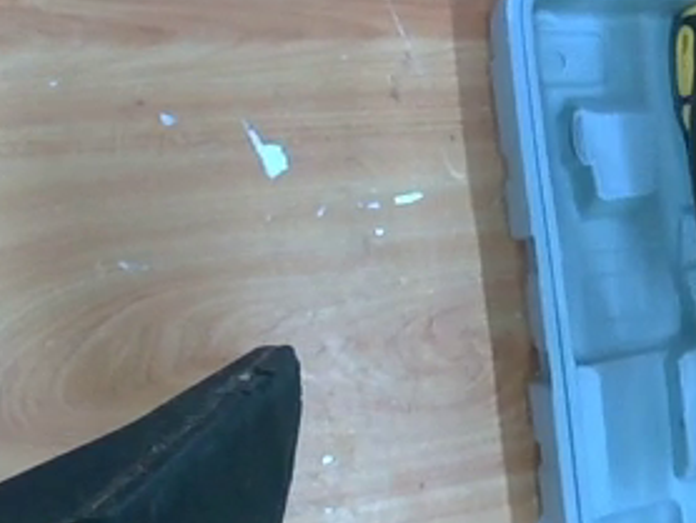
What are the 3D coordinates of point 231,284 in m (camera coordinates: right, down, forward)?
(-0.030, 0.006, 0.274)

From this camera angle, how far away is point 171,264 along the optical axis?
27.0cm

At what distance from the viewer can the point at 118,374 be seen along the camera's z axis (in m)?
0.265

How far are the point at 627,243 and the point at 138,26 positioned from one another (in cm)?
15.7

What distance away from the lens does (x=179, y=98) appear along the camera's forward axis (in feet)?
0.891

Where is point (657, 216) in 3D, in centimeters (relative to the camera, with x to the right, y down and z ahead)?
(10.0, -1.5, 30.8)

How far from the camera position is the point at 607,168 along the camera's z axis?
0.288m

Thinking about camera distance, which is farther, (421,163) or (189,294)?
(421,163)

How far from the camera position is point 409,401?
0.288 m

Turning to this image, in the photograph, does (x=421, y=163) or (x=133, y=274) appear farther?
(x=421, y=163)

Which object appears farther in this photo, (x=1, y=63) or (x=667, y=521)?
(x=667, y=521)

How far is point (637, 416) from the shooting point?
0.983ft

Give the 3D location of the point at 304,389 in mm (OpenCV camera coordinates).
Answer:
(-11, 36, 279)

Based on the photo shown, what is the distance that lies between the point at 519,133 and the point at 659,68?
0.226ft

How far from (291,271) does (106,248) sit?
0.158 feet

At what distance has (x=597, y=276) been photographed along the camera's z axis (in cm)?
30.1

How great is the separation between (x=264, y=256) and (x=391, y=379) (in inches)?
2.01

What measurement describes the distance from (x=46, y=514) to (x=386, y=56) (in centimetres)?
21.8

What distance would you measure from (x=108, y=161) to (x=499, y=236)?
0.113m

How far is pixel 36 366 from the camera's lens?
10.22 inches

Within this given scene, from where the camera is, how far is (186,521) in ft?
0.353
